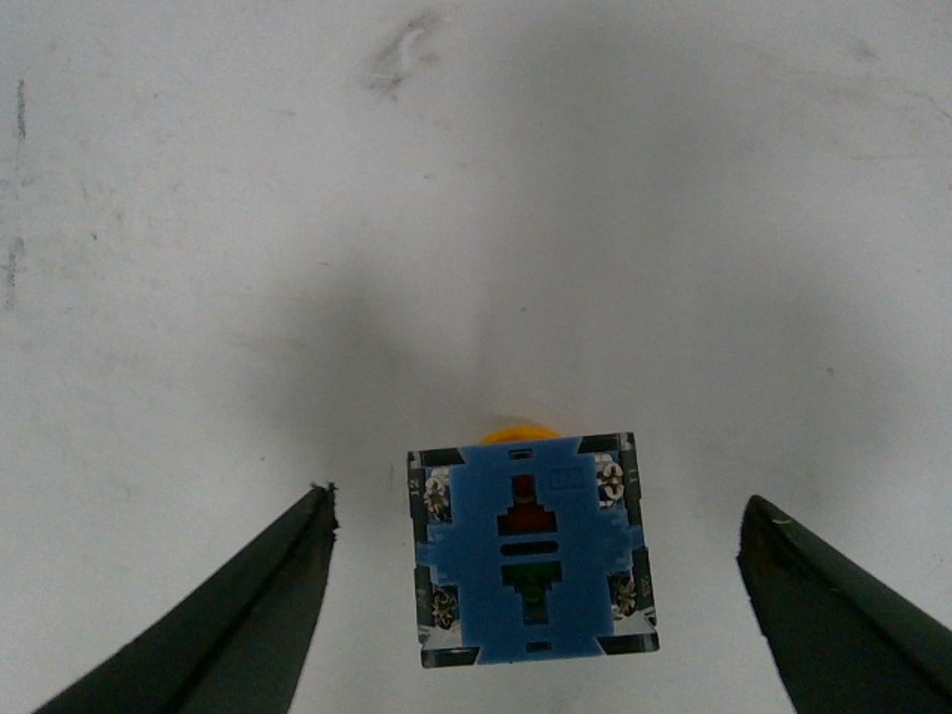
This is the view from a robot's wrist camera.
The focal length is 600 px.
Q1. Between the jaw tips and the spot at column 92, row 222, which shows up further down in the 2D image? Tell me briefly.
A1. The jaw tips are further down in the 2D image.

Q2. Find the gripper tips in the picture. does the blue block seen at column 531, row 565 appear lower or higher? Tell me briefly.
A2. The blue block seen at column 531, row 565 is lower in the picture.

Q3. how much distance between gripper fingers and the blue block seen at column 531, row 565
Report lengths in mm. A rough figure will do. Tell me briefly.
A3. I estimate 19 millimetres.

